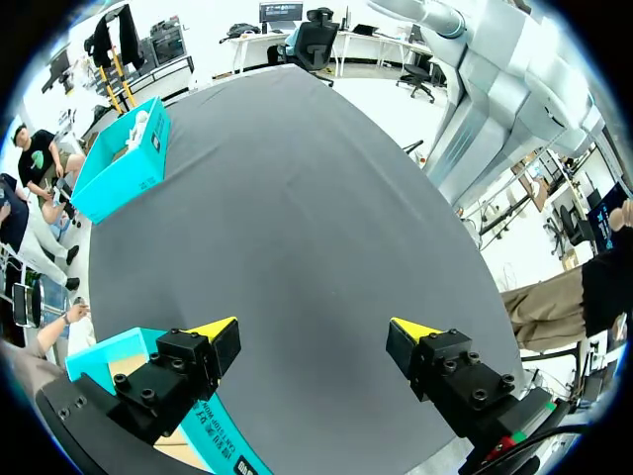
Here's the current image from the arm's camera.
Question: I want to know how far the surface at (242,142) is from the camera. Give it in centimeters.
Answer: 50.2 cm.

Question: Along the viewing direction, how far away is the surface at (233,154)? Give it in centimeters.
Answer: 48.1 cm.

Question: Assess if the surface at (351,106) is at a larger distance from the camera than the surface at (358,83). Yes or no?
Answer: No.

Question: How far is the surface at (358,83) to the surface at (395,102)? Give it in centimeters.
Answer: 61.1 cm.

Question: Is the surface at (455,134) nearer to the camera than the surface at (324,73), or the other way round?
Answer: The surface at (455,134).

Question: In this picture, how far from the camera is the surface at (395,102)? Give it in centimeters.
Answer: 207.5 cm.

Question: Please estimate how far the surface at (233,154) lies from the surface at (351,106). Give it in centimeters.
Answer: 44.4 cm.

